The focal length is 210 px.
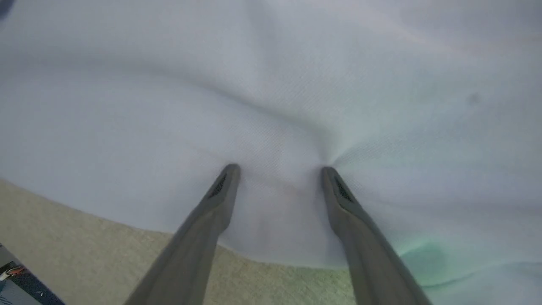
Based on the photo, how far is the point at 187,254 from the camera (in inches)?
2.46

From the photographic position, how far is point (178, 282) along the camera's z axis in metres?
0.057

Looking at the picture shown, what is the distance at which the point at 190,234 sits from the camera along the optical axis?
0.068 m
